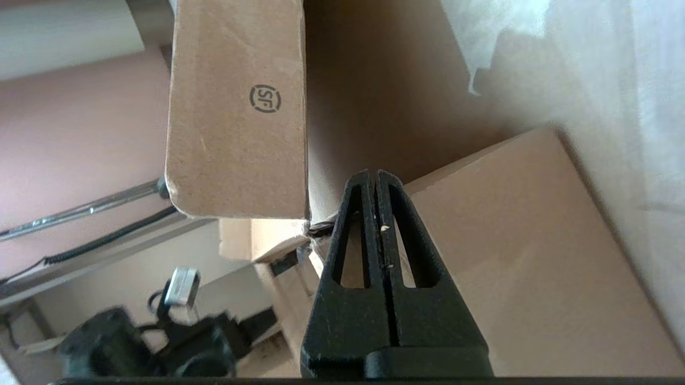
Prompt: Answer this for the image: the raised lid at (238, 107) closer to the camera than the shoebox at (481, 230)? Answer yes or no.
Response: yes

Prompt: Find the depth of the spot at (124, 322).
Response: 13.6in

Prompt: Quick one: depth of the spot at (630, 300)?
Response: 6.1in

